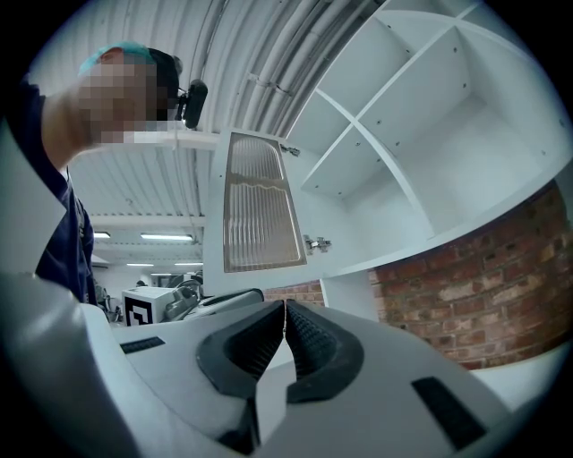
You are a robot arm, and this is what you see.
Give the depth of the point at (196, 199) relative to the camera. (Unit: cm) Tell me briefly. About 226.3cm from the camera.
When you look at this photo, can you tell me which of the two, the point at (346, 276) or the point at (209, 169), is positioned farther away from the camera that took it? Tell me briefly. the point at (209, 169)
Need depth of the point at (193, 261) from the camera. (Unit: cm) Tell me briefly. Approximately 404.2cm.
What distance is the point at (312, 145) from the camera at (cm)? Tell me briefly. Close to 63.2cm.
